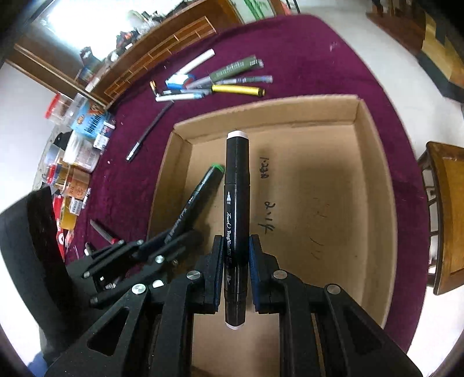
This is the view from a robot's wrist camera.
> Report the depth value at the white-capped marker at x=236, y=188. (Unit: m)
roughly 0.112 m
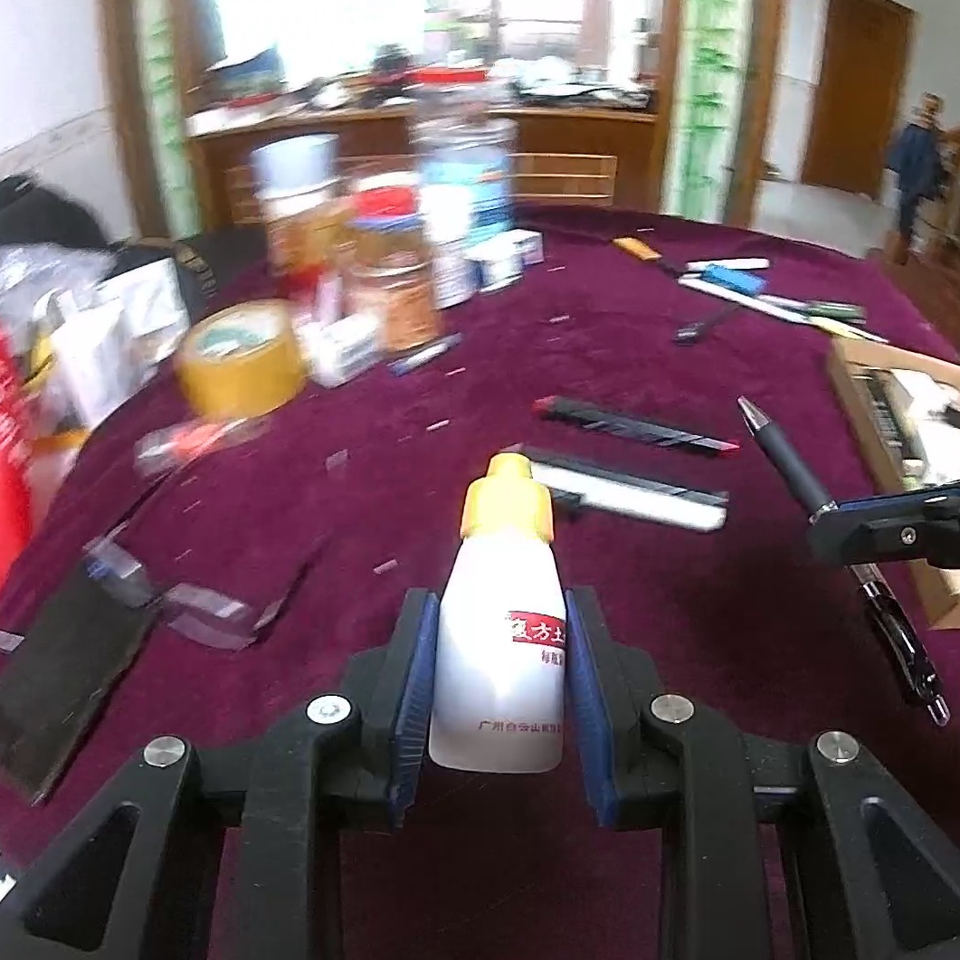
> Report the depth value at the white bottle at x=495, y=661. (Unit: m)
roughly 0.100 m
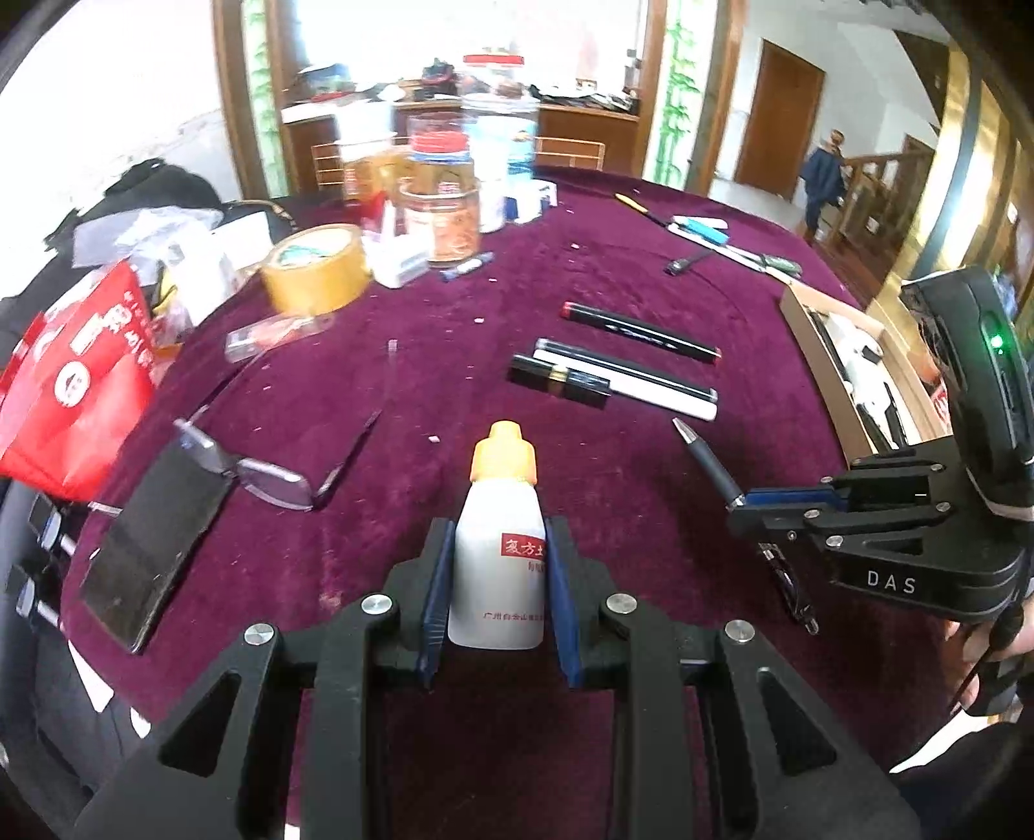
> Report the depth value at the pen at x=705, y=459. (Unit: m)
roughly 0.181 m
